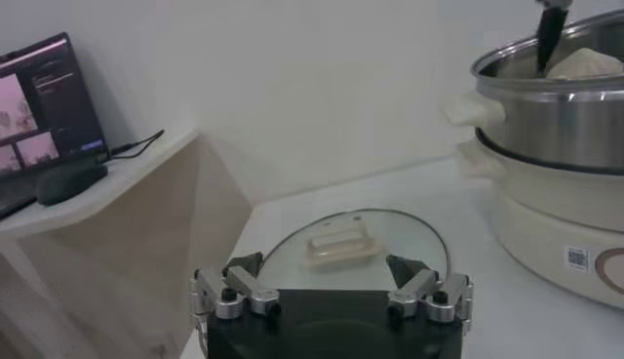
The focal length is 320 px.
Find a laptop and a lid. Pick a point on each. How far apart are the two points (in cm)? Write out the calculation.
Laptop: pixel (51, 130), depth ≈ 67.1 cm
Lid: pixel (330, 257), depth ≈ 43.9 cm
Gap in the image plane ≈ 61.5 cm
Depth gap = 67.1 − 43.9 = 23.2 cm
Total distance = √(gap in the image plane² + depth gap²) = √(61.5² + 23.2²) = 65.7 cm
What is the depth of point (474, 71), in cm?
34.1
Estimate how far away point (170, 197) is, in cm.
76.9
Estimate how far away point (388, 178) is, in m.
0.651
